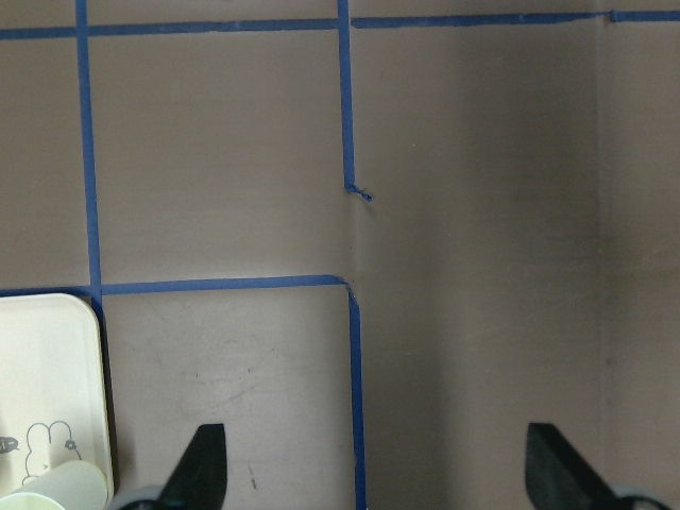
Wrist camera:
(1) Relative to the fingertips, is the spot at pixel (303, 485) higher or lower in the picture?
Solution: lower
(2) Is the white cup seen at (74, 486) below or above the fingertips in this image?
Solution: below
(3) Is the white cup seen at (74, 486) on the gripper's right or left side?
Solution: left
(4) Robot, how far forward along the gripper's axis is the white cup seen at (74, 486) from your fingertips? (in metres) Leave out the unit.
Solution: 0.237
